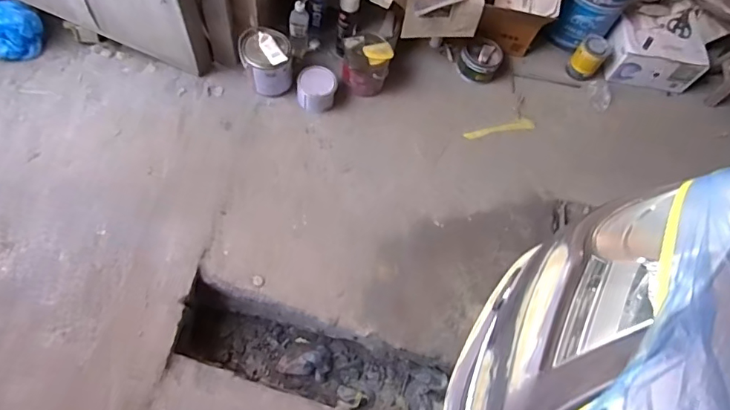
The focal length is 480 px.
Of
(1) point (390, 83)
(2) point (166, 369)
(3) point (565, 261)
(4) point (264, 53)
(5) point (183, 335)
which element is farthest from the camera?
(1) point (390, 83)

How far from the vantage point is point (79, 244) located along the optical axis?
4.782ft

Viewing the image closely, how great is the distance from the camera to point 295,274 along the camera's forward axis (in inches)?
58.93

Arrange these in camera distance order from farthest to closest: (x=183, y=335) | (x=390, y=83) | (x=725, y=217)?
(x=390, y=83) > (x=183, y=335) > (x=725, y=217)

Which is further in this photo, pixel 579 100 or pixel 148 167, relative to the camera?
pixel 579 100

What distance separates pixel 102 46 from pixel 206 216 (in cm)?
98.3

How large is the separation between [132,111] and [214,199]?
0.503m

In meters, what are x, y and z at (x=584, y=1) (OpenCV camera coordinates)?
(0.844, -0.779, 1.812)

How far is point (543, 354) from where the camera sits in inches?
29.86

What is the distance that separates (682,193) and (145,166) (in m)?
1.520

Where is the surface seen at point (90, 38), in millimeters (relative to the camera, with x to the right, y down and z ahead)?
(-1133, -686, 2009)

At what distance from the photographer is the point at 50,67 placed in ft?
6.241

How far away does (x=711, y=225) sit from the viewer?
68.9 cm

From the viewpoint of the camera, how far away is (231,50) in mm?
1775

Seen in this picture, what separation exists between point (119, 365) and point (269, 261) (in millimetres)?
487

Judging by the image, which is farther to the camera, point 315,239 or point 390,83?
point 390,83

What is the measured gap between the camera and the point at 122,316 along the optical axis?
135.0 centimetres

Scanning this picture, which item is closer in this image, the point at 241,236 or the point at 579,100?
the point at 241,236

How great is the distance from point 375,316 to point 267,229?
17.46 inches

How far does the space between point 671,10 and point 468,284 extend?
4.985ft

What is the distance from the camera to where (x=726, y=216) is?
688mm

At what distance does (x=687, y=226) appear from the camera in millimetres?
704

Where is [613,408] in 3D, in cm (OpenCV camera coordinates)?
(33.2, 27.2, 62.5)
